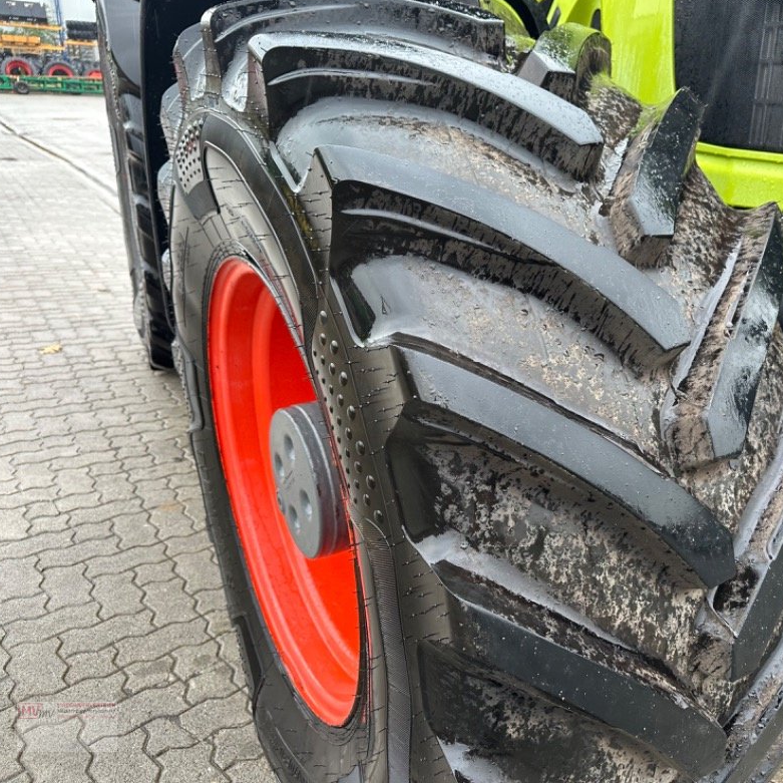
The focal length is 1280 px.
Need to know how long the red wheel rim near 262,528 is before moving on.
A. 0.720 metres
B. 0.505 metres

A. 0.720 metres

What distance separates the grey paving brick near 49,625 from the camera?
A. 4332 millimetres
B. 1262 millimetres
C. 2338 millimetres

C. 2338 millimetres

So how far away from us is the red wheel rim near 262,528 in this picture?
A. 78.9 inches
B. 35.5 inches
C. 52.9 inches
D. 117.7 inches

A. 78.9 inches

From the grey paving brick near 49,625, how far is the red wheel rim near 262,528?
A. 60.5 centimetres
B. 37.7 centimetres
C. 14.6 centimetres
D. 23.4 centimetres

A. 60.5 centimetres

